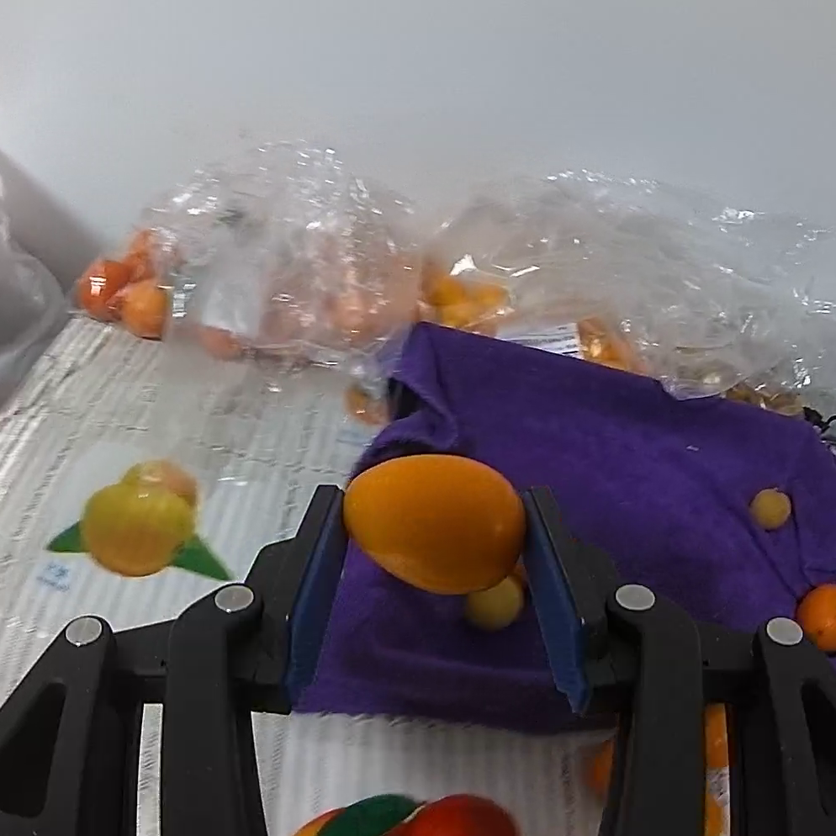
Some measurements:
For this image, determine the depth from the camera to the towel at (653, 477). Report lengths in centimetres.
Roughly 29.6 centimetres.
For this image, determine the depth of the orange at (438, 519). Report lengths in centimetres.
Roughly 10.3 centimetres.
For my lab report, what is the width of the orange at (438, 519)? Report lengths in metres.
Around 0.039 metres across.
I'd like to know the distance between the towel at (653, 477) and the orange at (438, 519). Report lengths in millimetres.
Roughly 238 millimetres.
